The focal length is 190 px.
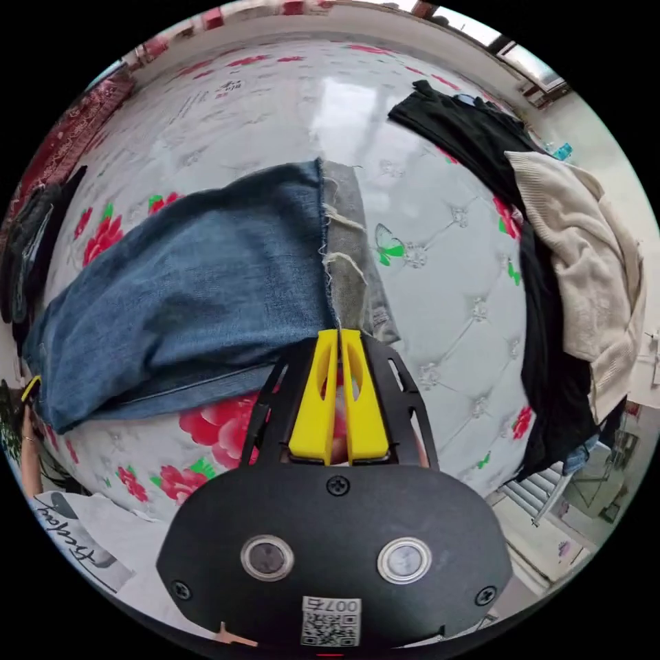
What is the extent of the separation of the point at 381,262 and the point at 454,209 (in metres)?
0.167

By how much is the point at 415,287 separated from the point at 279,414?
205mm

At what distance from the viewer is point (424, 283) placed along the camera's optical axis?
213mm

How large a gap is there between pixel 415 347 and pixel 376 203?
0.184 metres

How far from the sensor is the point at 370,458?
59 millimetres

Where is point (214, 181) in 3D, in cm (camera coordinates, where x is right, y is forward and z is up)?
(-16.0, 18.1, 21.2)

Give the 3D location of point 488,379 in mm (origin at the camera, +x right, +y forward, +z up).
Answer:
(237, 231, -63)

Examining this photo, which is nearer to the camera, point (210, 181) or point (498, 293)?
point (210, 181)

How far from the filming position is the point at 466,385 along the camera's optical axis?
0.739 ft

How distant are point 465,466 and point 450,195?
0.439m

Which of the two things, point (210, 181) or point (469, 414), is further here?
point (469, 414)

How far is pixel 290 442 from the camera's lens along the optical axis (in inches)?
2.44

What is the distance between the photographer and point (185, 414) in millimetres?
187

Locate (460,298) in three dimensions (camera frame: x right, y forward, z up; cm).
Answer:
(17.0, 21.9, 5.2)

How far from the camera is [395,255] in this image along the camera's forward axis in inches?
8.20

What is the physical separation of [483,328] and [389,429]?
0.847 ft

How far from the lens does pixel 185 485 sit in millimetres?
186

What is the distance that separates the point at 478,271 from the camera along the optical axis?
0.223 metres

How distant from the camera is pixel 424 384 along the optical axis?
0.216 m

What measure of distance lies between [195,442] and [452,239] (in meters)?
0.435
